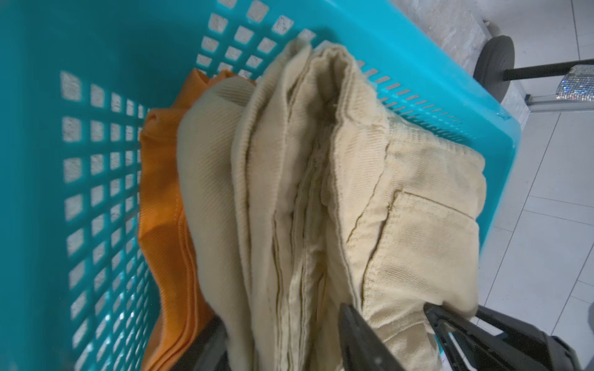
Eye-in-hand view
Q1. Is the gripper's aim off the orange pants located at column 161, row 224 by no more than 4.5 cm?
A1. No

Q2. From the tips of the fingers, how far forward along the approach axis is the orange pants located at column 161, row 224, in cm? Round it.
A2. Around 4 cm forward.

